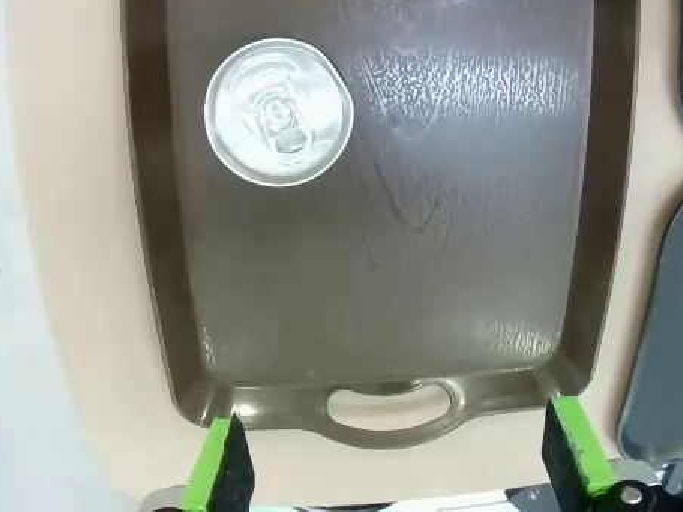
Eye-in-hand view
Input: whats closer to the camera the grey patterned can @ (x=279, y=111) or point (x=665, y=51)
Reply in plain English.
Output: The grey patterned can @ (x=279, y=111).
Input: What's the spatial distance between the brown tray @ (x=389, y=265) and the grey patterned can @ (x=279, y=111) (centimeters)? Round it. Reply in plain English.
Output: About 17 centimeters.
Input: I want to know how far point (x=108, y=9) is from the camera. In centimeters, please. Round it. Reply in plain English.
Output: I'd say 27 centimeters.
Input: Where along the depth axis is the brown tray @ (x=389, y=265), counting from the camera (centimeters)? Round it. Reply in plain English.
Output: About 33 centimeters from the camera.
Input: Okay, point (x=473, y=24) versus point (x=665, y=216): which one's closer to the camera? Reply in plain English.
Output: Pretty sure it's point (x=473, y=24).
